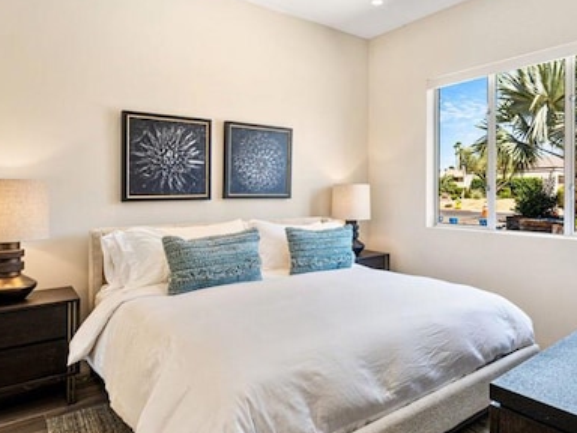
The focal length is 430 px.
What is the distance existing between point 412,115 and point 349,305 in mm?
2485

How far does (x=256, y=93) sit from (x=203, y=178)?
922 mm

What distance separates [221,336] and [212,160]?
2051 millimetres

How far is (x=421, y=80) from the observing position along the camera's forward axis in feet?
13.0

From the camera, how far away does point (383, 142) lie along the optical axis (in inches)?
174

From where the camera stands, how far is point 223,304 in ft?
7.75

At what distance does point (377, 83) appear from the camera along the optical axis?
447cm

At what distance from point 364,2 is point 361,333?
117 inches

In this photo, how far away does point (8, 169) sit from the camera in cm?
298

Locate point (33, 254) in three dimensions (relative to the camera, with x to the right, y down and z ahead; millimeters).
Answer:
(-1645, 238, 3079)

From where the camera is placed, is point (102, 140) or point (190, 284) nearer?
point (190, 284)

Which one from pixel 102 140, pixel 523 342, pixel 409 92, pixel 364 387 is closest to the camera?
pixel 364 387

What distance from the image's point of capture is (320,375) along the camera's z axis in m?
1.72

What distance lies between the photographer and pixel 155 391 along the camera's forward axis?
1.83m

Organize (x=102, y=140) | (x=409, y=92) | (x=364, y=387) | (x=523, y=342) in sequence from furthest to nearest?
(x=409, y=92), (x=102, y=140), (x=523, y=342), (x=364, y=387)

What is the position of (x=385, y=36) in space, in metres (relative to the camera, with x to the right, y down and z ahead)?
(1.04, -1.91, 4.36)

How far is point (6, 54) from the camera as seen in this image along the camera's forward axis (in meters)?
2.94

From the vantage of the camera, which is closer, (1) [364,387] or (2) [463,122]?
(1) [364,387]

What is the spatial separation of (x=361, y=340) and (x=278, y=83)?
280cm

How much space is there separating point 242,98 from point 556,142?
2.62 metres

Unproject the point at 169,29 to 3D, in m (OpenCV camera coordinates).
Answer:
(-0.93, -1.49, 3.45)

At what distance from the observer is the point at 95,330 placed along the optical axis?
2.66 m
